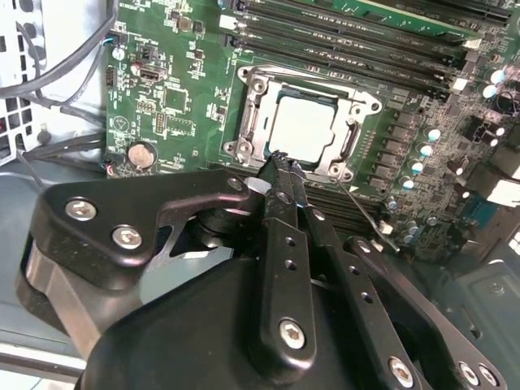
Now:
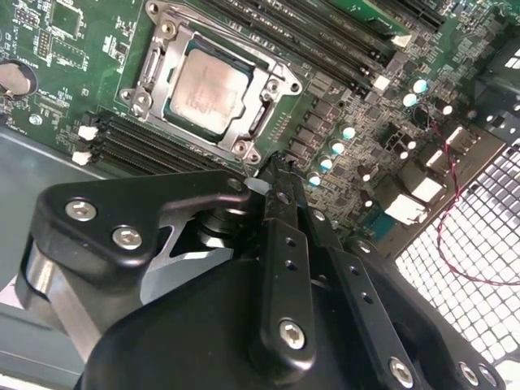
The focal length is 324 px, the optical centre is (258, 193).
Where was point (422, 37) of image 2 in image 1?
[490, 32]
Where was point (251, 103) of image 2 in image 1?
[339, 129]
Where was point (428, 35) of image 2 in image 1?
[495, 29]
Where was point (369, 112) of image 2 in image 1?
[449, 111]
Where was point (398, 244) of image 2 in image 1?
[507, 227]
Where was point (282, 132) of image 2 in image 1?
[369, 147]
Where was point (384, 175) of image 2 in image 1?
[476, 165]
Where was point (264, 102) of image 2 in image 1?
[350, 126]
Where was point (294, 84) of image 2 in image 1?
[374, 104]
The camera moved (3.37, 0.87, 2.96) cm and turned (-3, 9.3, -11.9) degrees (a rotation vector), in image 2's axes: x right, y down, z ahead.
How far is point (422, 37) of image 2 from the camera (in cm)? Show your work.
Match in image 1: (490, 32)
Lens distortion: small
Corrected for the turn = (490, 32) rotated by (3, -9.3, 11.9) degrees = (449, 71)
Disparity in y = 71 - 37 = 34 px
Pixels from centre = 71 - 193 = -122 px
Depth = (focal length · move down - pixels from centre · move ahead) / disparity = (324 · 0.87 - (-122) · 2.96) / 34 = (281.88 - (-361.12)) / 34 = 643 / 34 = 18.9 cm
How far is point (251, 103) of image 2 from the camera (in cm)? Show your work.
Match in image 1: (339, 129)
Lens distortion: small
Corrected for the turn = (339, 129) rotated by (3, -9.3, 11.9) degrees = (299, 126)
Disparity in x = 299 - 251 = 48 px
Pixels from centre = 299 - 258 = 41 px
Depth = (focal length · move right - pixels from centre · move ahead) / disparity = (324 · 3.37 - 41 · 2.96) / 48 = (1091.88 - 121.36) / 48 = 970.52 / 48 = 20.2 cm
